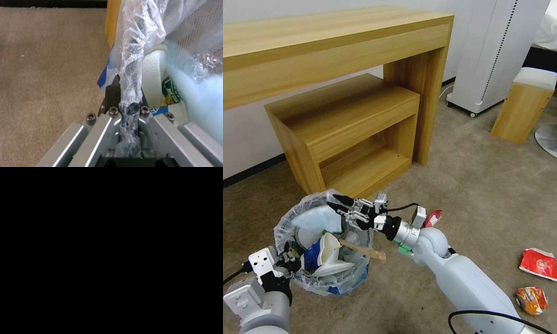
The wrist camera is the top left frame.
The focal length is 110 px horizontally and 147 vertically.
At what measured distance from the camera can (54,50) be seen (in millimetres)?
621

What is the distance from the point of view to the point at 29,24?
2.227ft

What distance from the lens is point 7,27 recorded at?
633mm

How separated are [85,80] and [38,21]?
45.4 centimetres

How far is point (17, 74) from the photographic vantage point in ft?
1.69

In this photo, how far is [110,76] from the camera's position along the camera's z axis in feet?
0.57

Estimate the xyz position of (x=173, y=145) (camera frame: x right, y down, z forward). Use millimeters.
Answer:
(39, 28, 69)

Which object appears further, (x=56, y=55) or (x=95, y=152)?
(x=56, y=55)

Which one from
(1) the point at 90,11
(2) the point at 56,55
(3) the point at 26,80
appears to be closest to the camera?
(3) the point at 26,80

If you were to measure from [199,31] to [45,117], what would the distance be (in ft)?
1.69

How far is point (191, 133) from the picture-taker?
75 millimetres

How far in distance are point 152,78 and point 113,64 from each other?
90 millimetres

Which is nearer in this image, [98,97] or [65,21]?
[98,97]

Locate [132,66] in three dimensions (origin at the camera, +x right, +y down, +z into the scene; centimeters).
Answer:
(2.1, -1.3, 11.2)

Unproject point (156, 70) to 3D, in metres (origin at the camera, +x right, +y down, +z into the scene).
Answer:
(0.085, -0.020, 0.214)

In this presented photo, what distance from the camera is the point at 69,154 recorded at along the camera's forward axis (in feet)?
0.24

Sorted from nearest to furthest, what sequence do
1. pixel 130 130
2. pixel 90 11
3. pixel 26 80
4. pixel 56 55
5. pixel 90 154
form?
pixel 90 154 < pixel 130 130 < pixel 26 80 < pixel 56 55 < pixel 90 11

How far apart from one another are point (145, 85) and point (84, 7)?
841mm

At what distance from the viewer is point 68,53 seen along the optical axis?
0.63 m

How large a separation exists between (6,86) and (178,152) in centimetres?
64.1

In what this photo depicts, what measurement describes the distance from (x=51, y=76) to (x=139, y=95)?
539 mm

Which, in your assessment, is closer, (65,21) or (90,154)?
(90,154)

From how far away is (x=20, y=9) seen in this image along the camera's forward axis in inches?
28.62
